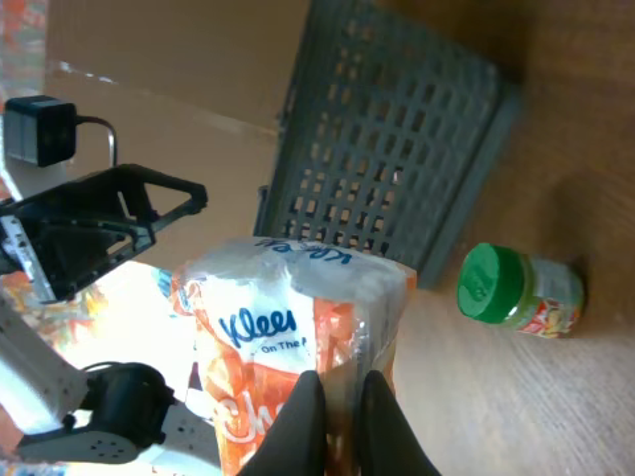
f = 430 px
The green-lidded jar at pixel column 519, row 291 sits 33.6 cm from the camera.
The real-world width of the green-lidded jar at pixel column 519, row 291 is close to 5.9 cm.
